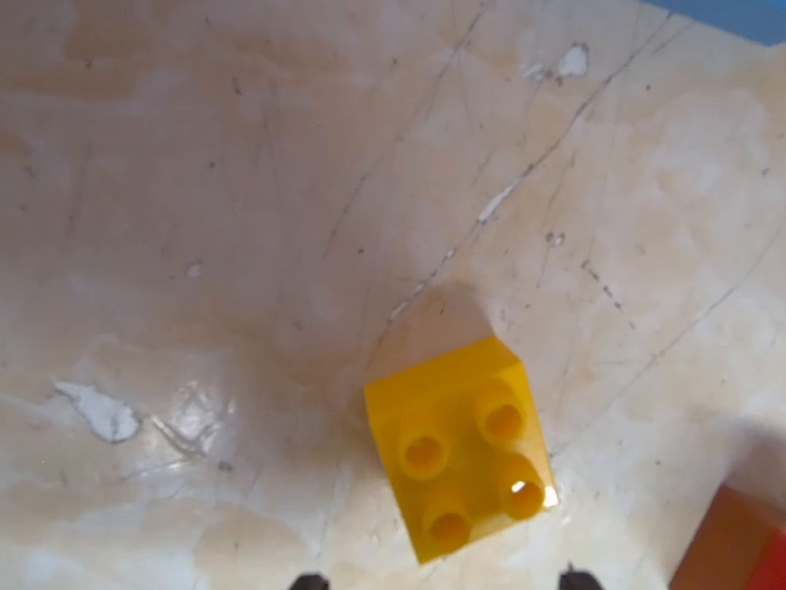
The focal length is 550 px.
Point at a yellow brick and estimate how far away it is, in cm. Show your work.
Pixel: (451, 415)
Endpoints: (388, 475), (538, 420)
Apparent span = √((538 - 388)² + (475 - 420)²) = 160 px
Real span ≈ 3.1 cm
Depth = focal length · real span / apparent span = 550 · 3.1 / 160 = 10.7 cm
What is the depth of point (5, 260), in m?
0.102
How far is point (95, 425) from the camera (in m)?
0.111
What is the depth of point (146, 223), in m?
0.106
